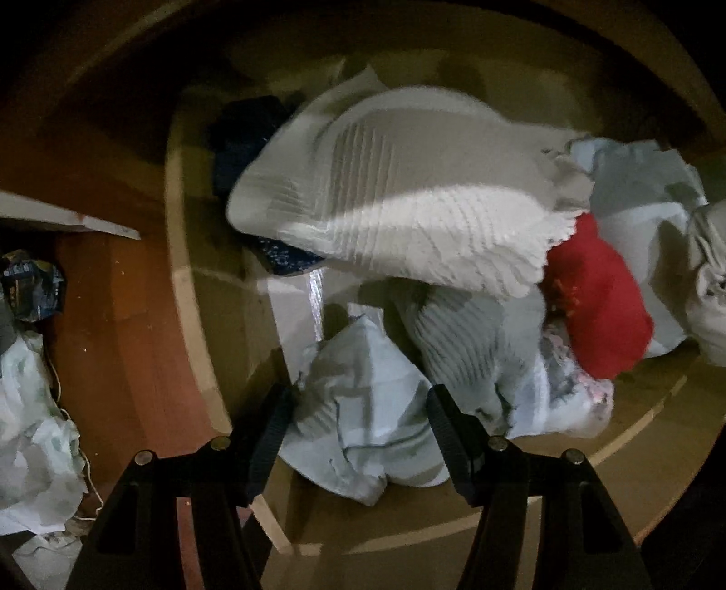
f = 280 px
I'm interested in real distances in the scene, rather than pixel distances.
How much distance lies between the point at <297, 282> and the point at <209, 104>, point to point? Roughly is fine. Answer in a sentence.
In the real scene, the point at <297, 282> and the point at <209, 104> are separated by 12 centimeters, point to point.
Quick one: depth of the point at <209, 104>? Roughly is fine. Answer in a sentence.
The camera is separated from the point at <209, 104> by 10 centimeters.
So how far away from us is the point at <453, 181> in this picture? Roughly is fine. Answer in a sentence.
The distance from the camera to the point at <453, 181> is 8 centimeters.
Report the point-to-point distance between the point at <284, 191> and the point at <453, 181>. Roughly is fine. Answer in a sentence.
Taking depth into account, the point at <284, 191> and the point at <453, 181> are 5 centimeters apart.
